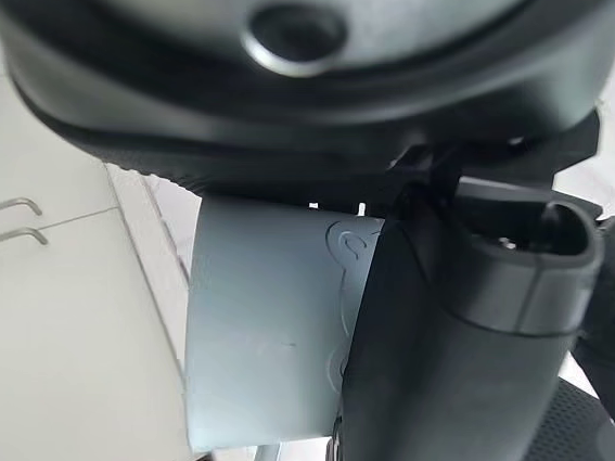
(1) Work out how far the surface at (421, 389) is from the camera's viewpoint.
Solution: 2.3 inches
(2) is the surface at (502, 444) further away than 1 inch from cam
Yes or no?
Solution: Yes
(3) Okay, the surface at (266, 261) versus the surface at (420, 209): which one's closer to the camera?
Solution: The surface at (420, 209)
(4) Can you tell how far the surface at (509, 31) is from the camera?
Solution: 1.8 inches
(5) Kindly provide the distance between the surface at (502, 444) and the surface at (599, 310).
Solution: 2.6 inches
